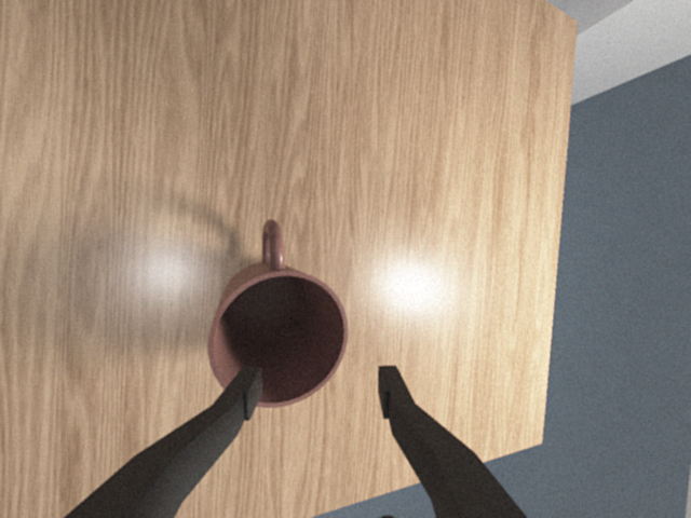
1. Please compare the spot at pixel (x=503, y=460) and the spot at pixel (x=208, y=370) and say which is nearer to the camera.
The spot at pixel (x=208, y=370).
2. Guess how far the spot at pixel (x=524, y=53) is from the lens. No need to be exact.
39 cm.
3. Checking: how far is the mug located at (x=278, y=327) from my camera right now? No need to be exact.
27 cm.
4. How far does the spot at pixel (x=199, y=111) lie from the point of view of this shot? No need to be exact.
24 cm.
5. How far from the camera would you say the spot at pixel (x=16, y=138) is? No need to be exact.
19 cm.
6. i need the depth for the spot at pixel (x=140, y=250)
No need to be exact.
23 cm.
